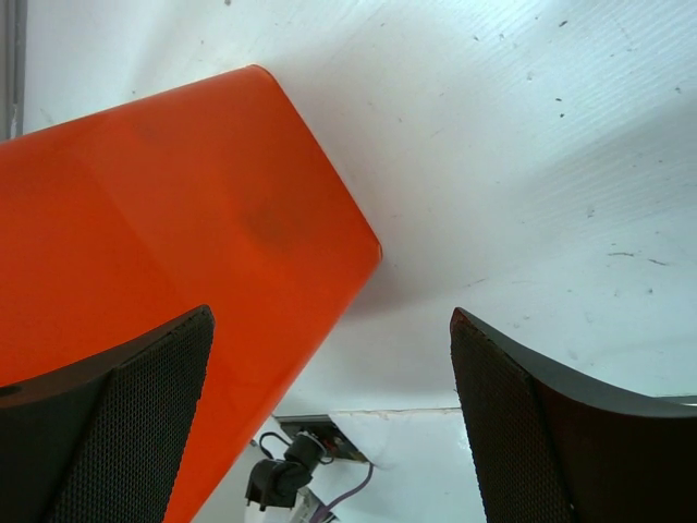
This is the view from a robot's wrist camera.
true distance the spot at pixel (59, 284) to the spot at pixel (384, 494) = 75 centimeters
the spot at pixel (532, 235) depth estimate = 33 centimeters
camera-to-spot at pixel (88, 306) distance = 24 centimeters
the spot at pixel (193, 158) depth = 30 centimeters
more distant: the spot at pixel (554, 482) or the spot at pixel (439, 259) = the spot at pixel (439, 259)
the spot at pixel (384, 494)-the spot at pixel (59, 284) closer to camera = the spot at pixel (59, 284)
